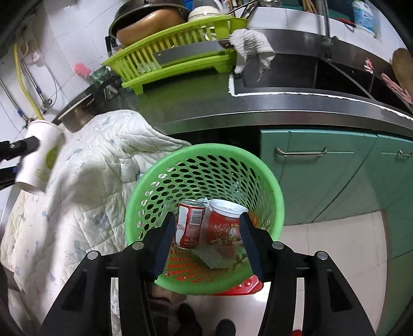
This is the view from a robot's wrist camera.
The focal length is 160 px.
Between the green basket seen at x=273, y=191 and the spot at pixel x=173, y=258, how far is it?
24.9 cm
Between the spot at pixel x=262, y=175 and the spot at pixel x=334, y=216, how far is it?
76.3 cm
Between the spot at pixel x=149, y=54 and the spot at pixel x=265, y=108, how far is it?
37.2 cm
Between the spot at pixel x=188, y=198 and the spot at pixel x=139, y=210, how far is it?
13.4 cm
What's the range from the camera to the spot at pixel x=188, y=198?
39.1 cm
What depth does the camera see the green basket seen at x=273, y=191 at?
22.6 cm
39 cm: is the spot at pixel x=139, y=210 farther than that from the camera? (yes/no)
No
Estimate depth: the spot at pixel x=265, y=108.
25.5 cm
